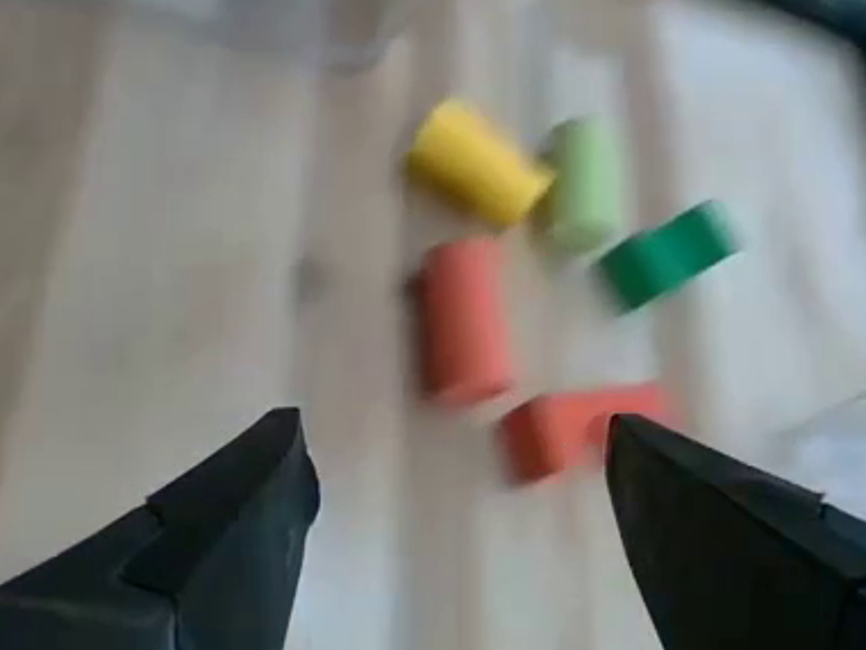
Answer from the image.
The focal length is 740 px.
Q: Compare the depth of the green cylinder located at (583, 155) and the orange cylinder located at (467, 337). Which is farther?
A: green cylinder
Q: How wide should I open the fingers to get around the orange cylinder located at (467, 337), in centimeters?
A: 3.2
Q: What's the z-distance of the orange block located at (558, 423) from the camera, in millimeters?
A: 282
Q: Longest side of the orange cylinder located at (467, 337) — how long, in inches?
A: 2.6
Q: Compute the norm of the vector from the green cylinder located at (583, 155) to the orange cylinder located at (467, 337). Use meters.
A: 0.120
